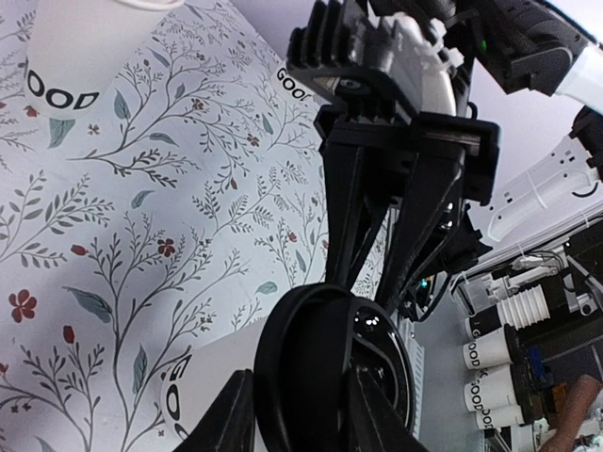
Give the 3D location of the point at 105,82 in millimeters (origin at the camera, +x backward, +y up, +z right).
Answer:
(-169, 90, -126)

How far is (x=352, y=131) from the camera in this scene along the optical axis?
0.16 metres

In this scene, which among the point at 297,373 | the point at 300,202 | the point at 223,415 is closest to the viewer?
the point at 223,415

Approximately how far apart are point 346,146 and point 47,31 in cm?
17.7

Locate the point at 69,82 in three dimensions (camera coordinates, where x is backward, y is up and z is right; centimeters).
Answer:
(-14.6, 8.3, -13.7)

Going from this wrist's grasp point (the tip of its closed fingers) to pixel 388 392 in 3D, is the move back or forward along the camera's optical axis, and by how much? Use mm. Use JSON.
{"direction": "forward", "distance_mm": 22}

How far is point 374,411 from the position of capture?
0.07 meters

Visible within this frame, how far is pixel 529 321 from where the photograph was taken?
1.972ft

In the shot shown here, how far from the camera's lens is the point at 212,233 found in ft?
0.80

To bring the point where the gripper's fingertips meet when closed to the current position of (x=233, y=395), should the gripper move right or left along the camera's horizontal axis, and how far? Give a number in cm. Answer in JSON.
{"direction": "left", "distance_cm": 1.8}

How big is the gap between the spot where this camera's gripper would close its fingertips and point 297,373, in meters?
0.005

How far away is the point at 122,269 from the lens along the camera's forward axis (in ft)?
0.57

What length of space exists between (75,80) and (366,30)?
0.17 m

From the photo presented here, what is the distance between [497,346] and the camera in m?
0.56

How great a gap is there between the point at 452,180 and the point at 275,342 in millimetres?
97

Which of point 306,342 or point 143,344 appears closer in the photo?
point 306,342

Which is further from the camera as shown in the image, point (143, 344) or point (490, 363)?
point (490, 363)

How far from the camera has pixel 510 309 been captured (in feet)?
2.08

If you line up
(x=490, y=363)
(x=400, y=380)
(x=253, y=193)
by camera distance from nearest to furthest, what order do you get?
1. (x=400, y=380)
2. (x=253, y=193)
3. (x=490, y=363)

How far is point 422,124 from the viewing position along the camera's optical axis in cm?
14.1

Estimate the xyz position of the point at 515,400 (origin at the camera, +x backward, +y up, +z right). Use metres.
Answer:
(-0.447, -0.339, 0.410)

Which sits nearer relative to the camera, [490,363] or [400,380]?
[400,380]

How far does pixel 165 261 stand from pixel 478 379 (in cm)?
62.9

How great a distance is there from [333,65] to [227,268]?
18.9 centimetres

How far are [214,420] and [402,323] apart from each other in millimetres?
413

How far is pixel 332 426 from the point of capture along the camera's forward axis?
8.1cm

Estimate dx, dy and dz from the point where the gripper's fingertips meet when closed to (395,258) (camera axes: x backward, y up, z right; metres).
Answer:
(-0.043, 0.035, 0.042)
